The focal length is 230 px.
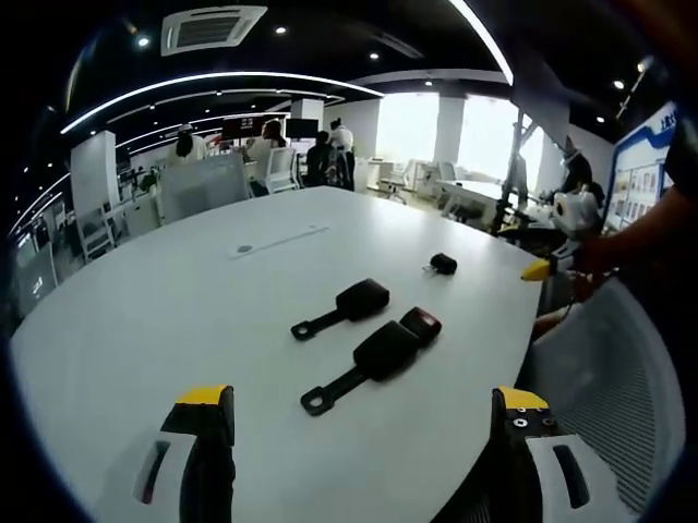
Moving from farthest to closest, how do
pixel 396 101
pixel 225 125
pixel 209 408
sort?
pixel 396 101, pixel 225 125, pixel 209 408

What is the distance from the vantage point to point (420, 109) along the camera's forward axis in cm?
438.4

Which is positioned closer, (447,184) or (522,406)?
(522,406)

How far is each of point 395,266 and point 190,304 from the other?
1.380 ft

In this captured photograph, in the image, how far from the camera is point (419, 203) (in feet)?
13.574

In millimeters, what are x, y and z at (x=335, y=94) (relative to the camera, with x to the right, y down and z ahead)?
(-721, -5302, 5088)

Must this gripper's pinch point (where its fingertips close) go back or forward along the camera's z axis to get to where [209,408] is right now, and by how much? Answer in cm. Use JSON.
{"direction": "back", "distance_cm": 4.5}

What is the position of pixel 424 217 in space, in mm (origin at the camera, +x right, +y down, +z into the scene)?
(240, -226, 818)

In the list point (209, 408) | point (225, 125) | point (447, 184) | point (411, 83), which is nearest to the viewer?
point (209, 408)

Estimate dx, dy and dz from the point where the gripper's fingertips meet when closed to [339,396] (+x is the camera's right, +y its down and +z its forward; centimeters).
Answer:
(-2.7, 7.5, 12.0)

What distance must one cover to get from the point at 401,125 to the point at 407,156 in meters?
0.871

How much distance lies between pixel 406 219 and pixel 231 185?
844 mm

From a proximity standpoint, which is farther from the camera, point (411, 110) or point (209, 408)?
point (411, 110)

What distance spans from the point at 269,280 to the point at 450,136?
548.8 centimetres

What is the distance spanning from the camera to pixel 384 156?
5534 millimetres

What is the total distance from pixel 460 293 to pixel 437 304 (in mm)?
68

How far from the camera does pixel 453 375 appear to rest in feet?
0.863

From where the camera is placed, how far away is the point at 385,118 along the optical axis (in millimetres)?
5044

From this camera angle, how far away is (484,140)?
381.4 centimetres

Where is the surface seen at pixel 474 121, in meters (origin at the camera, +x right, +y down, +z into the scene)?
(2.515, -3.436, 3.753)

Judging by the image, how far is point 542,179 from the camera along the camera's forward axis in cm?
321.2

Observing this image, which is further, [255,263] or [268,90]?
[268,90]

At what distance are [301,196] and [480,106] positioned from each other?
201.53 inches

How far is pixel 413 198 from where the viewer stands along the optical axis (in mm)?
4455

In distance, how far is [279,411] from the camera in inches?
8.31

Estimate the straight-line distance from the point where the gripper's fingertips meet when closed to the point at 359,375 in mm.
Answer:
156

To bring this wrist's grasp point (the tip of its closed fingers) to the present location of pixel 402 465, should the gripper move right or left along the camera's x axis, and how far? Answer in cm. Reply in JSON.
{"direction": "right", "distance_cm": 3.8}
